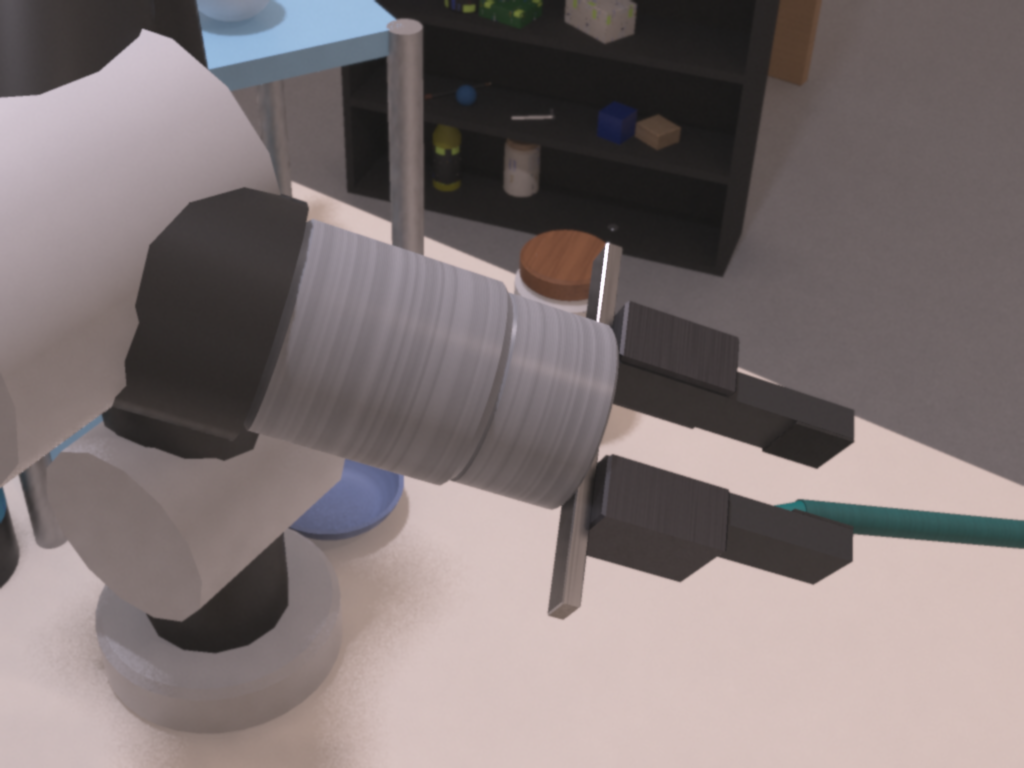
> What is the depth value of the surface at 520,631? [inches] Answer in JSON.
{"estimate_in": 30.7}
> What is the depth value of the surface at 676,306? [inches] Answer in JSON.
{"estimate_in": 101.9}
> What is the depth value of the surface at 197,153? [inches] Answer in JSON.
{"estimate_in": 15.5}
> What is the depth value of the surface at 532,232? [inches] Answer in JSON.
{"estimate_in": 108.6}
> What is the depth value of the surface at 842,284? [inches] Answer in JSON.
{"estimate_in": 104.8}
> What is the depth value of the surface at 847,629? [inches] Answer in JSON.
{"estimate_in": 31.1}
